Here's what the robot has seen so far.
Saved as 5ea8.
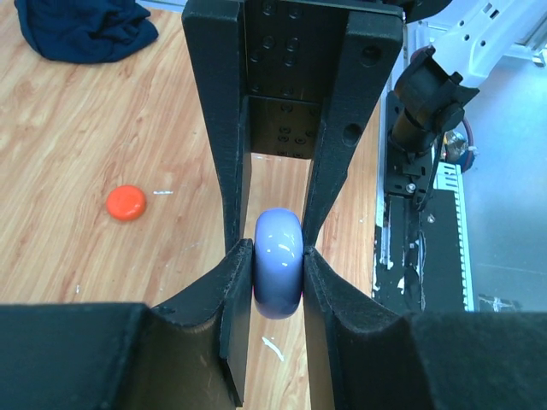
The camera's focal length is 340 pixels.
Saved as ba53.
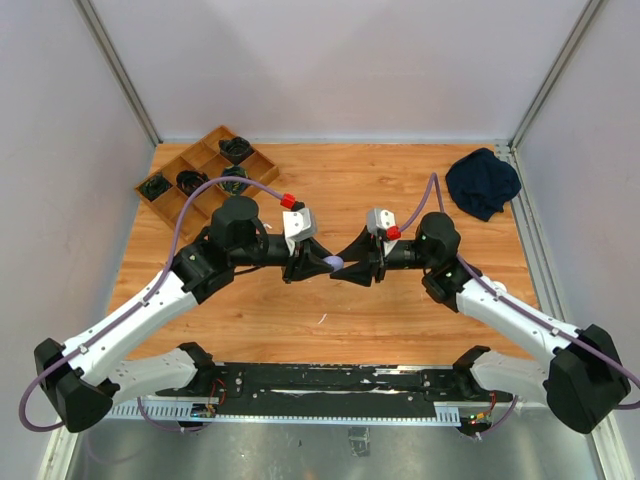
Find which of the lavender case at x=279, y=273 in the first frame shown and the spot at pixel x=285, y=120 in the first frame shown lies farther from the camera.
the spot at pixel x=285, y=120 in the first frame shown
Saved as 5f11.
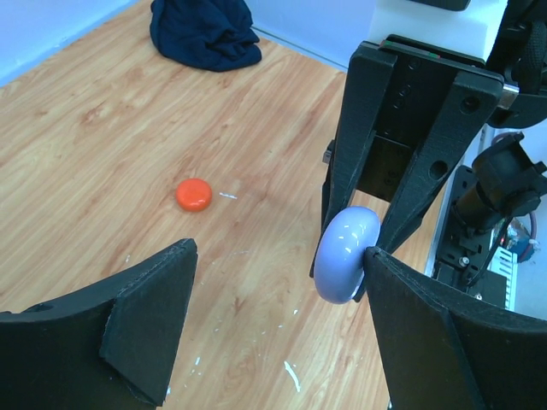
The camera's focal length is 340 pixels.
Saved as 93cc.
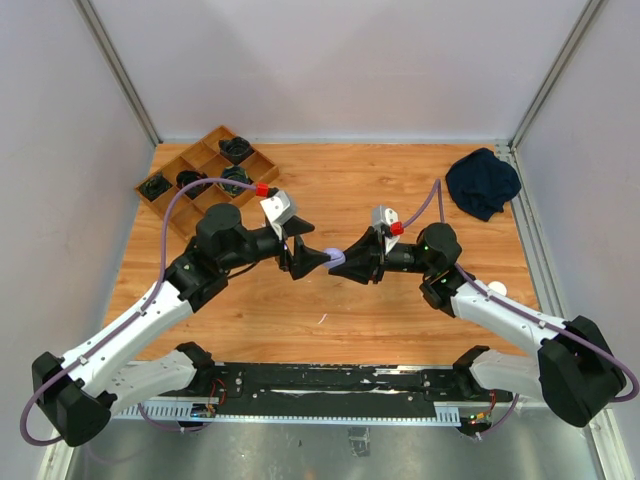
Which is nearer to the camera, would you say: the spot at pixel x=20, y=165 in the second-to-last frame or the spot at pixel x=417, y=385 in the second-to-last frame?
the spot at pixel x=417, y=385 in the second-to-last frame
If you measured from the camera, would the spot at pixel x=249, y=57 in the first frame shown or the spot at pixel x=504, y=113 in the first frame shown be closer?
the spot at pixel x=249, y=57 in the first frame shown
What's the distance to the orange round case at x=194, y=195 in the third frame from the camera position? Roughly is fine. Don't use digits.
eighteen inches
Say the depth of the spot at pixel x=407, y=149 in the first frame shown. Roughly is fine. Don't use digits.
nineteen inches
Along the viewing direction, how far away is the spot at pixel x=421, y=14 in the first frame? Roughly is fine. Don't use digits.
nine inches
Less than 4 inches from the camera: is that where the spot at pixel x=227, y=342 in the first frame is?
yes
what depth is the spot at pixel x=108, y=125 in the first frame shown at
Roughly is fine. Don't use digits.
twenty inches
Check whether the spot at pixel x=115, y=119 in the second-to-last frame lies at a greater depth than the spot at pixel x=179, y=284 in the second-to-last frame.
yes
